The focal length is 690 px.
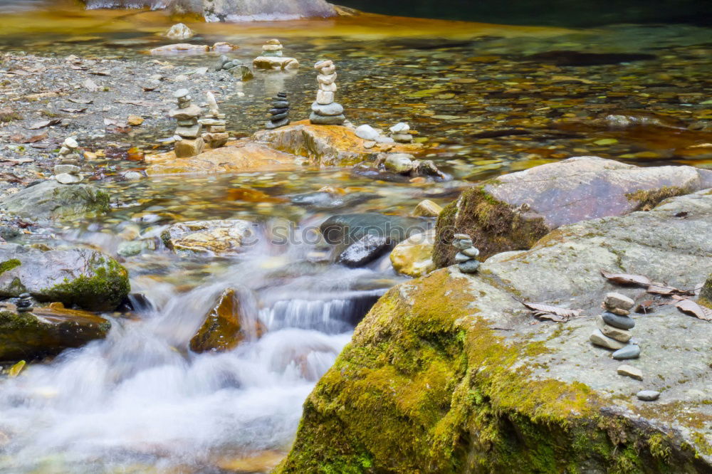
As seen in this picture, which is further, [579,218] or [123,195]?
[123,195]

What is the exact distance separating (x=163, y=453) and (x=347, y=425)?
5.43ft

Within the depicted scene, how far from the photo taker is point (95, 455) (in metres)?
3.79

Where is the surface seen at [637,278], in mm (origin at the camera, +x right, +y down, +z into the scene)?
(1076, 159, 2631)

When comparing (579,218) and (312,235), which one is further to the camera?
(312,235)

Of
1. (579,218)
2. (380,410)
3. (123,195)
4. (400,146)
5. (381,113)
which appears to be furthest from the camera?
(381,113)

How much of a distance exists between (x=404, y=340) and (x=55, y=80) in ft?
38.0

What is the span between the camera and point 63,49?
1638 cm

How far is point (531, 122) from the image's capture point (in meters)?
9.81

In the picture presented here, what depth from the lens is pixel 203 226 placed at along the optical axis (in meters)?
6.27

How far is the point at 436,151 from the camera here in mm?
8562

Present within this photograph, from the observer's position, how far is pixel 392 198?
7.04m

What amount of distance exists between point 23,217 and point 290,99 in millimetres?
6331

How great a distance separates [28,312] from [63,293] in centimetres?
39

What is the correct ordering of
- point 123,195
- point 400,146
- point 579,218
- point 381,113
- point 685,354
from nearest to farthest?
point 685,354, point 579,218, point 123,195, point 400,146, point 381,113

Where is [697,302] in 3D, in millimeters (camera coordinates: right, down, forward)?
(1171, 226, 2363)

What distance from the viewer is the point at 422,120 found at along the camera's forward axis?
33.3ft

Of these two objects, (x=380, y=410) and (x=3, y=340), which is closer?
(x=380, y=410)

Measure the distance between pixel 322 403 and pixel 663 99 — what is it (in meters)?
10.0

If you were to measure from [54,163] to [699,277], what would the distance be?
7.60m

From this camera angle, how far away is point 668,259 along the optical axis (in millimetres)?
2879

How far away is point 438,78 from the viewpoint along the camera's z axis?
43.7 ft

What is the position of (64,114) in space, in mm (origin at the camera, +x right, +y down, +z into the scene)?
(-4445, -1872, 10500)
